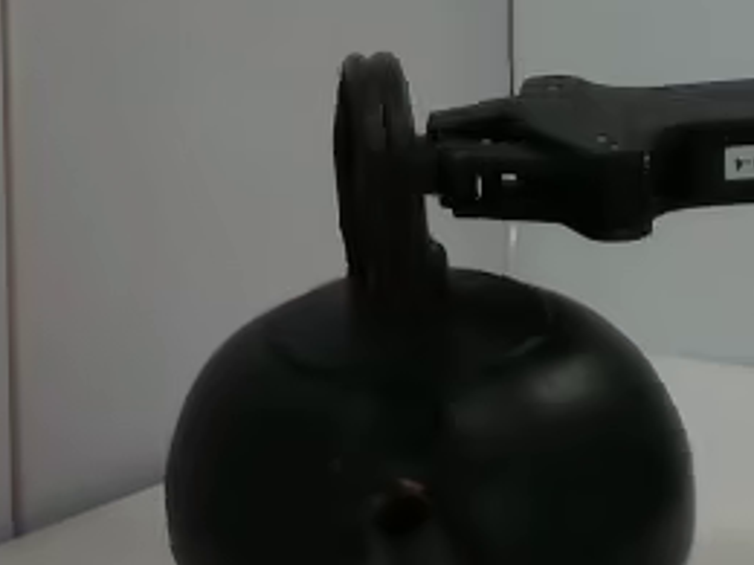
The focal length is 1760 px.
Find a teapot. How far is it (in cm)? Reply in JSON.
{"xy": [427, 525], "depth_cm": 40.7}
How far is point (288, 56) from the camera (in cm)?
81.1
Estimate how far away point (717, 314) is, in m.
0.929
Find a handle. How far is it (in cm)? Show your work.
Pixel: (366, 160)
Edges: (337, 196), (428, 179)
Size in pixels = sqrt((428 - 337)**2 + (196 - 179)**2) = 93 px
Real size ~ 2.4 cm
Depth = focal length * real size / size in pixels = 1760 * 2.4 / 93 = 45.4 cm
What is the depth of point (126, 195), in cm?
72.4
